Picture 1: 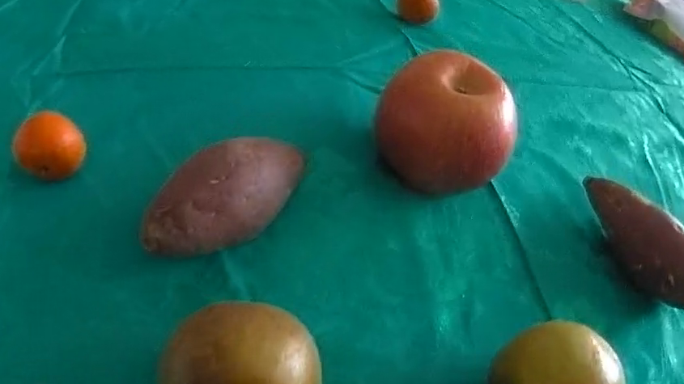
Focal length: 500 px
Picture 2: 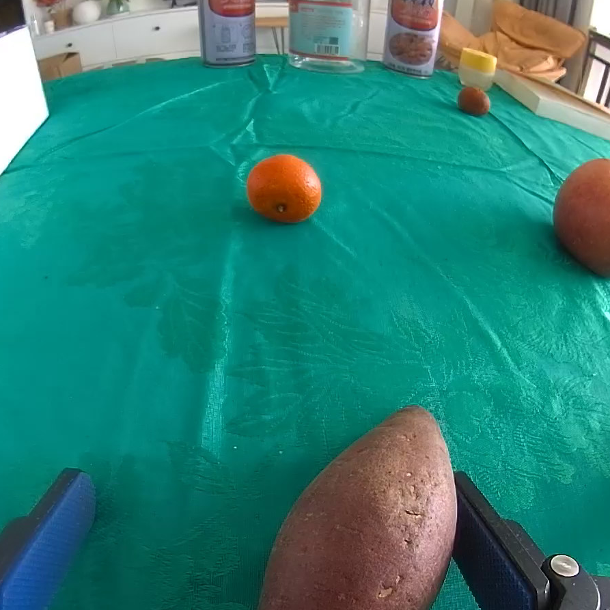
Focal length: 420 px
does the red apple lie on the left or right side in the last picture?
right
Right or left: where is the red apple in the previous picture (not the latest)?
right
